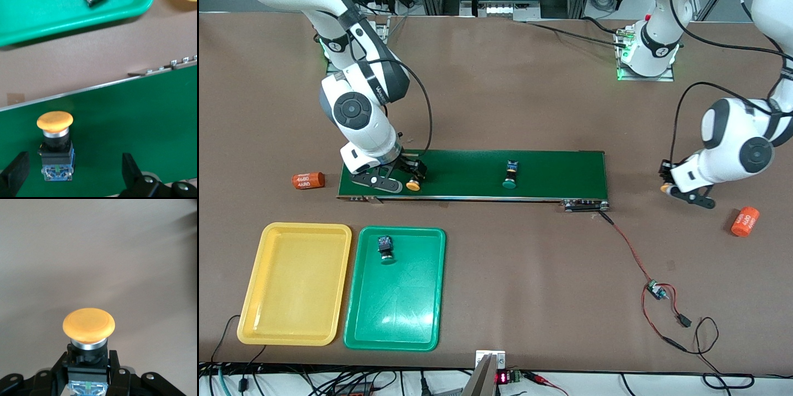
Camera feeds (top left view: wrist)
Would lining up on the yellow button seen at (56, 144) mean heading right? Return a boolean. False
